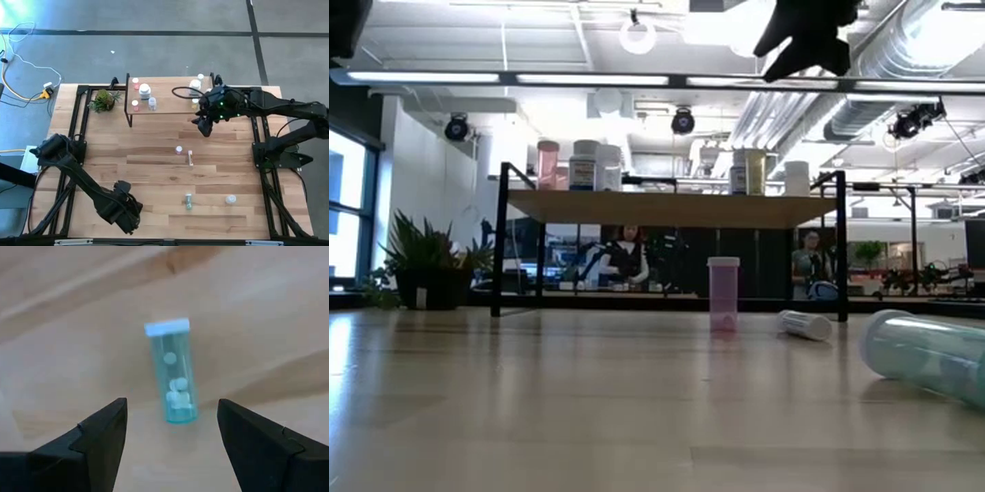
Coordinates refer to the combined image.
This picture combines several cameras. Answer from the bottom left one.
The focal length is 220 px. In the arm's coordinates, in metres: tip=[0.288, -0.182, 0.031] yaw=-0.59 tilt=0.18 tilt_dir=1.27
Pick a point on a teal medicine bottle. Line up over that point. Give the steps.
Teal medicine bottle: at (173, 376)
Going straight down, the gripper lands at: (174, 389)
Offset right in the picture ≈ -0.001 m
Offset up in the picture ≈ 0.008 m
Picture right, in the arm's axes = (cos(yaw), sin(yaw)) = (cos(-0.59), sin(-0.59)) = (0.831, -0.556)
Picture up, in the arm's axes = (-sin(yaw), cos(yaw)) = (0.556, 0.831)
Move = offset right * picture right + offset up * picture up = -0.001 * (0.831, -0.556) + 0.008 * (0.556, 0.831) = (0.004, 0.007) m
New position = tip + move = (0.288, -0.182) + (0.004, 0.007) = (0.292, -0.175) m
Distance to move = sqrt(0.004^2 + 0.007^2) = 0.008 m
Lined up already (within 0.02 m)? 0.008 < 0.02, so yes
